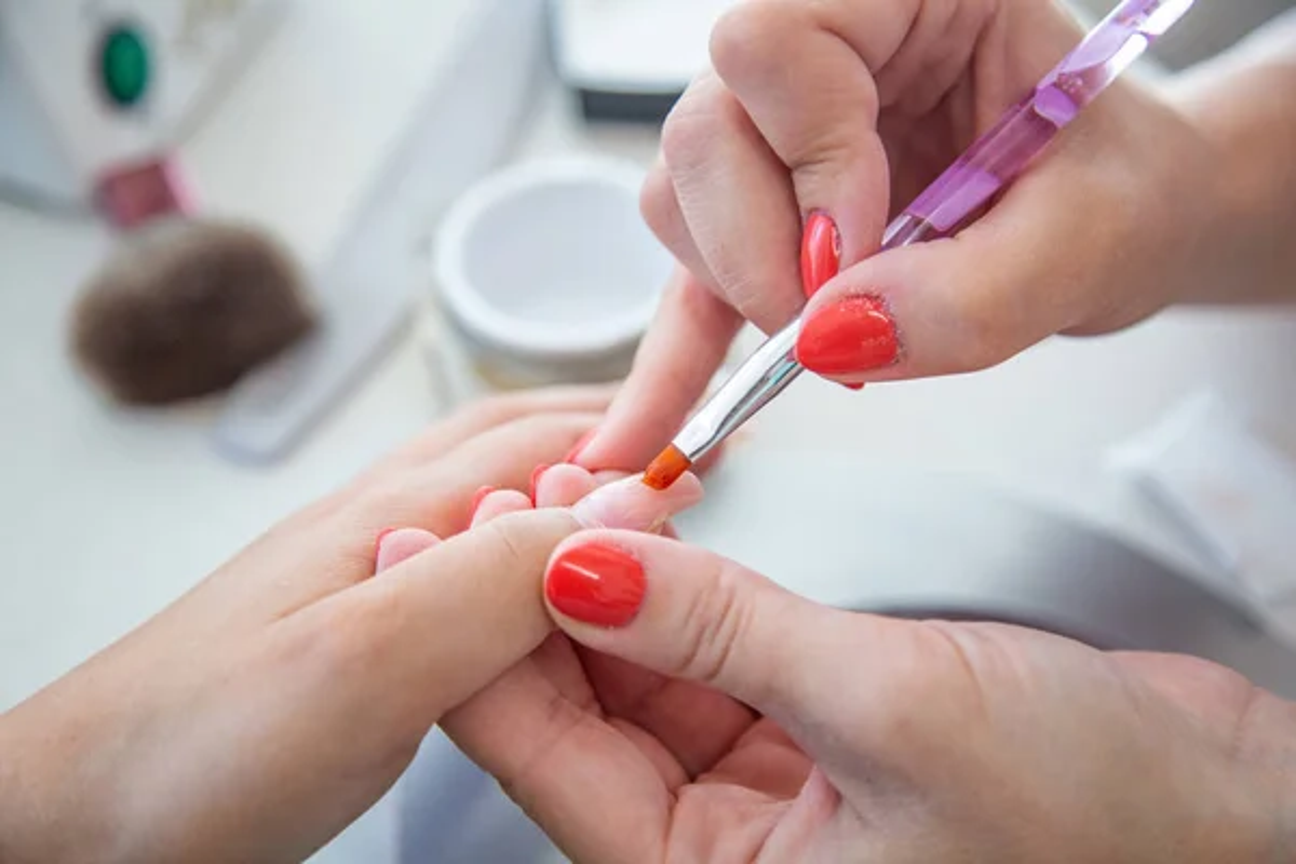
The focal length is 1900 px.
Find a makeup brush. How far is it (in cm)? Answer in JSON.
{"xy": [186, 312], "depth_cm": 38.6}
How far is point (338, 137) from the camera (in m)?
0.448
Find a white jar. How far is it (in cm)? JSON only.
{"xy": [547, 275], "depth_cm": 39.9}
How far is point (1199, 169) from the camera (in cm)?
34.3
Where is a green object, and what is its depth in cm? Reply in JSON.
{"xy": [126, 65], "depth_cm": 41.7}
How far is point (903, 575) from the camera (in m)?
0.360
